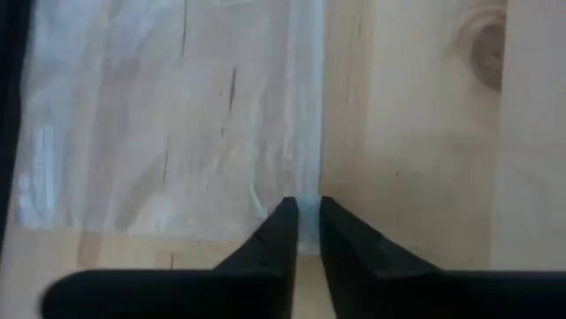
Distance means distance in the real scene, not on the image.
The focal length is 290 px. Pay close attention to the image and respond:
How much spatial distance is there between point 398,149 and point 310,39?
50 mm

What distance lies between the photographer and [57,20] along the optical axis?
13.2 centimetres

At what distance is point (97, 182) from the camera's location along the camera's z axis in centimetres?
12.2

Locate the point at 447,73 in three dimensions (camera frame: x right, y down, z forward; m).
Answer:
(0.054, -0.030, 0.095)

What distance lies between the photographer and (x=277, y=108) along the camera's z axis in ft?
0.34

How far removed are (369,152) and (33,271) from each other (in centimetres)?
15.6

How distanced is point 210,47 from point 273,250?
8.4 centimetres

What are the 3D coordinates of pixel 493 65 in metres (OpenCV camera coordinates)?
(0.067, -0.031, 0.091)

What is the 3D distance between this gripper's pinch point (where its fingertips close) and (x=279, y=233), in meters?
0.04

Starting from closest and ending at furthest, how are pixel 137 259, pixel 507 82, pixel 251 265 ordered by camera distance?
pixel 251 265, pixel 507 82, pixel 137 259

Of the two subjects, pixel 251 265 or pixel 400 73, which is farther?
pixel 400 73

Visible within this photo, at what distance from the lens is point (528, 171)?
0.281ft

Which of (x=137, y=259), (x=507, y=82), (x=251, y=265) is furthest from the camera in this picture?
(x=137, y=259)

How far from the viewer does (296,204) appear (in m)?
0.10

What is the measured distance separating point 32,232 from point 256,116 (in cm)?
11.7

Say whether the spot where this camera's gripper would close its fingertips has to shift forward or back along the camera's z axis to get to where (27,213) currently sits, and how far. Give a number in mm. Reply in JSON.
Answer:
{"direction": "forward", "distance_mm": 20}

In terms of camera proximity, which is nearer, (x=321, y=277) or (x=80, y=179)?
(x=321, y=277)

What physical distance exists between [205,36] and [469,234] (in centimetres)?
11.6

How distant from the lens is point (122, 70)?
12.1 centimetres

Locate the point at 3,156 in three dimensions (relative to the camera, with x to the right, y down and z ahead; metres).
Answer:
(-0.130, -0.003, 0.131)

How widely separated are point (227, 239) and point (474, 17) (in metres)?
0.11

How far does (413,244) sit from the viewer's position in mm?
92

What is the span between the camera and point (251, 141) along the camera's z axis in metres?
0.11

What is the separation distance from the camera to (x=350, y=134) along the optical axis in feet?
0.32

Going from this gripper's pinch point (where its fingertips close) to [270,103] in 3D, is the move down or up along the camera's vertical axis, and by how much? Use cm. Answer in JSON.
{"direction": "up", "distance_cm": 4.1}

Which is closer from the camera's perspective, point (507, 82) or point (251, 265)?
point (251, 265)

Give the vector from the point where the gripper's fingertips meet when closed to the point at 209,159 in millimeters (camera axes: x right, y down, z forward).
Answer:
(-39, -20, 0)
